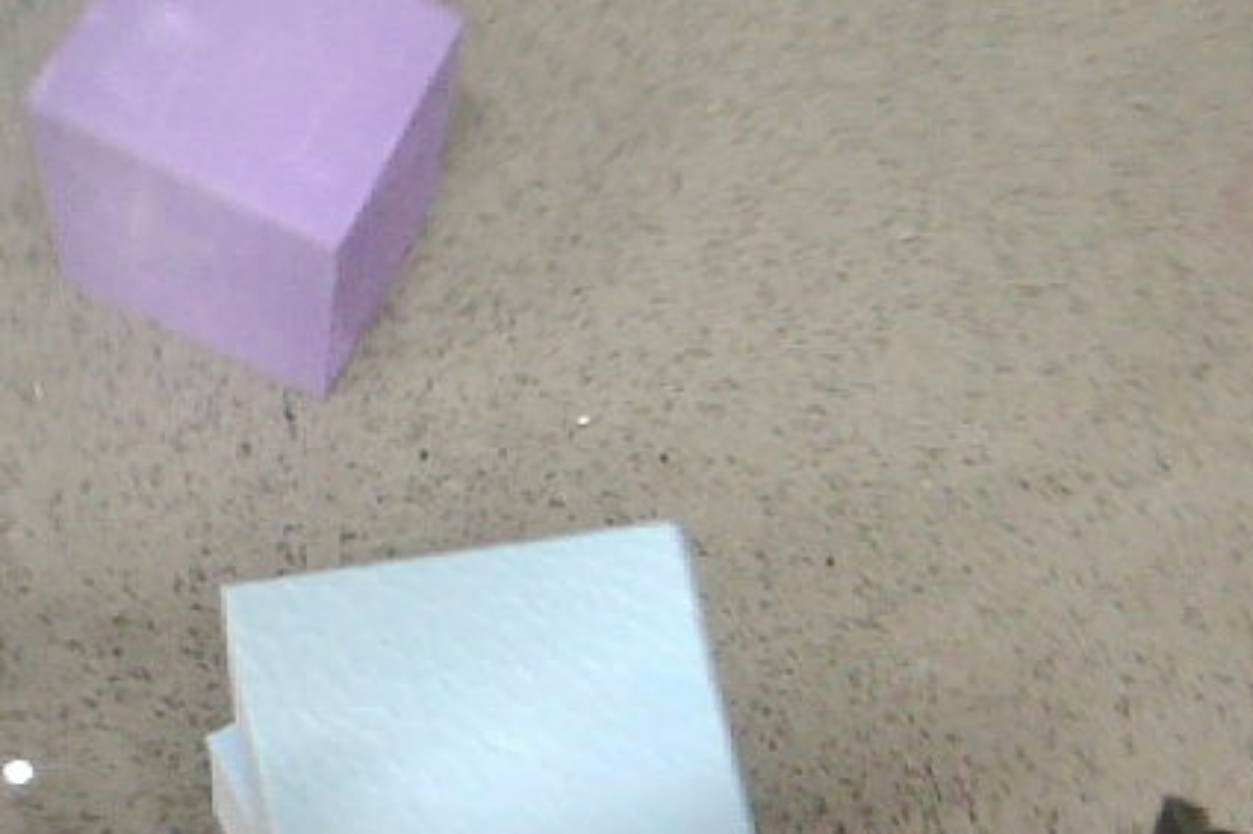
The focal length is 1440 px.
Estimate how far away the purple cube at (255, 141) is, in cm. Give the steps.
Physical size ~ 8.0 cm
Opposite edges: (58, 49), (422, 219)
Size in the image = sqrt((422 - 58)**2 + (219 - 49)**2) = 402 px
Depth = focal length * physical size / size in the image = 1440 * 8.0 / 402 = 28.7 cm
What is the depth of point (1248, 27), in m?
0.437
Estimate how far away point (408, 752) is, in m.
0.175
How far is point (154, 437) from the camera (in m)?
0.305
